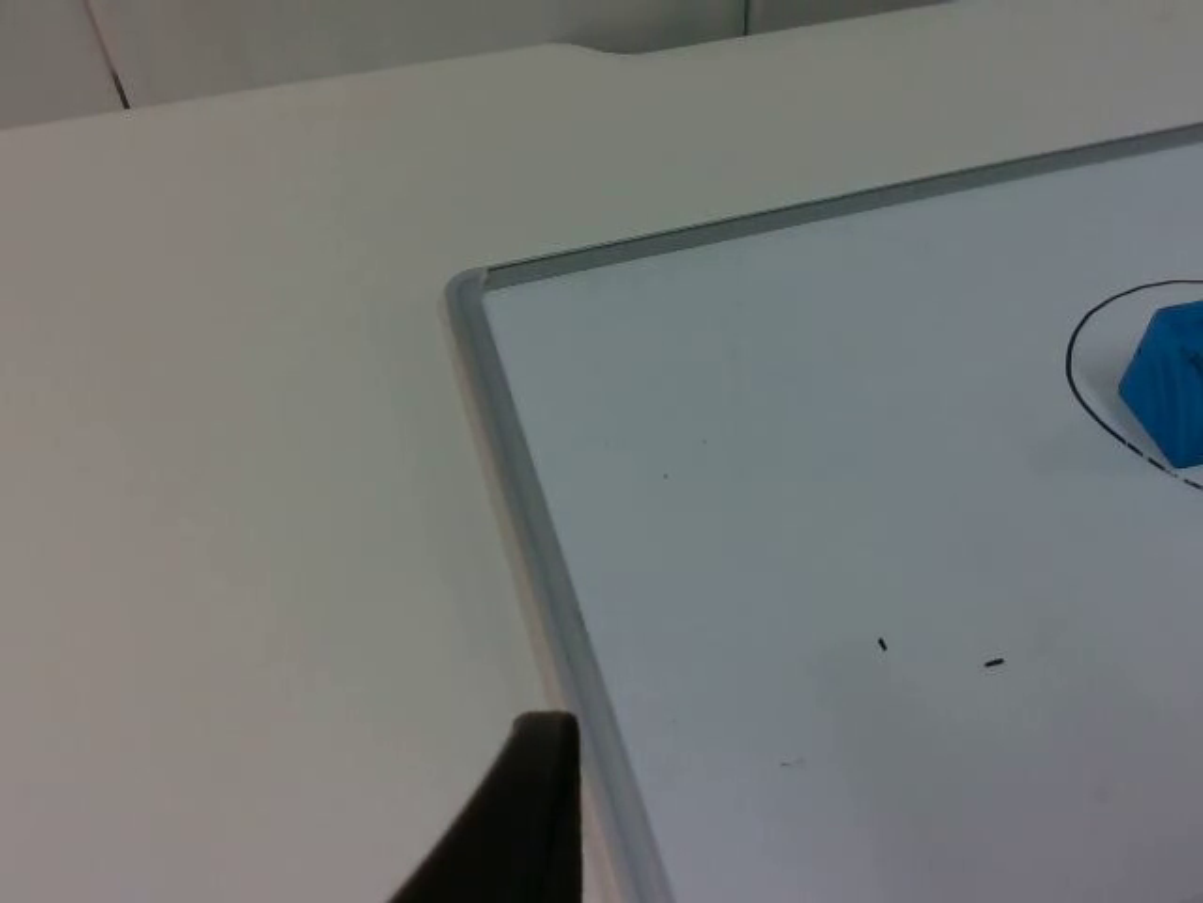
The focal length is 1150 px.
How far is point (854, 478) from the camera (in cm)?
49.2
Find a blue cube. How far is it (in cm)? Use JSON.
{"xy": [1162, 380], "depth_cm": 49.0}
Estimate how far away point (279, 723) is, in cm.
41.9
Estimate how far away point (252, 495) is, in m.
0.491
